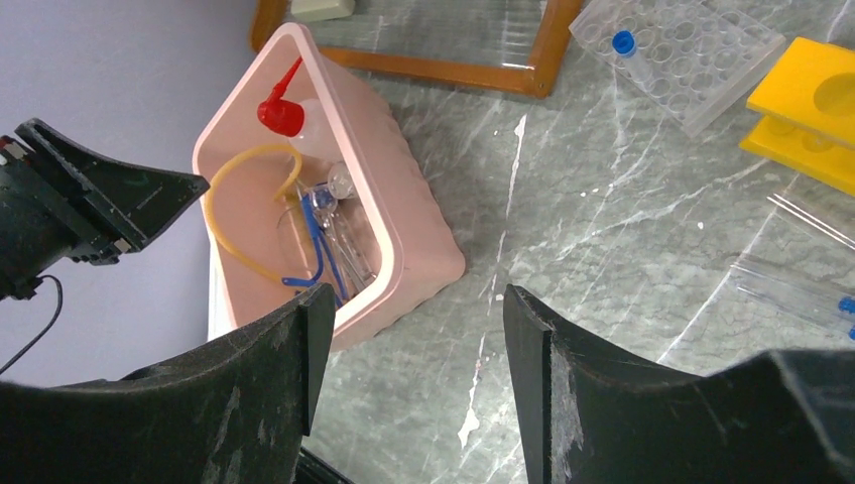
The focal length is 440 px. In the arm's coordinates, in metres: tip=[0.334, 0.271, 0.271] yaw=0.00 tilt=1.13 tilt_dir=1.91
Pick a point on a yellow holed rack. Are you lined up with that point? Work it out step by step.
Yellow holed rack: pixel (824, 120)
Where the gripper would land if lowered straight down: (614, 302)
Offset right in the picture ≈ 0.131 m
Offset up in the picture ≈ 0.090 m
Picture right, in the arm's axes = (cos(yaw), sin(yaw)) = (cos(0.00), sin(0.00)) = (1.000, 0.000)
Picture up, in the arm's axes = (-sin(yaw), cos(yaw)) = (0.000, 1.000)
Move = offset right × picture right + offset up × picture up = 0.131 × (1.000, 0.000) + 0.090 × (0.000, 1.000) = (0.131, 0.090) m
Target = tip + move = (0.334, 0.271) + (0.131, 0.090) = (0.465, 0.361) m
Length of the move = √(0.131² + 0.090²) = 0.159 m
Lined up (within 0.02 m)? 0.159 ≥ 0.02, so no
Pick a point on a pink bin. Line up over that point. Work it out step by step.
Pink bin: pixel (404, 239)
Where the gripper would land if lowered straight down: (614, 302)
Offset right in the picture ≈ -0.125 m
Offset up in the picture ≈ 0.048 m
Picture right, in the arm's axes = (cos(yaw), sin(yaw)) = (cos(0.00), sin(0.00)) = (1.000, 0.000)
Picture up, in the arm's axes = (-sin(yaw), cos(yaw)) = (0.000, 1.000)
Move = offset right × picture right + offset up × picture up = -0.125 × (1.000, 0.000) + 0.048 × (0.000, 1.000) = (-0.125, 0.048) m
Target = tip + move = (0.334, 0.271) + (-0.125, 0.048) = (0.209, 0.319) m
Length of the move = √((-0.125)² + 0.048²) = 0.134 m
Lined up to begin with (within 0.02 m)? 0.134 ≥ 0.02, so no
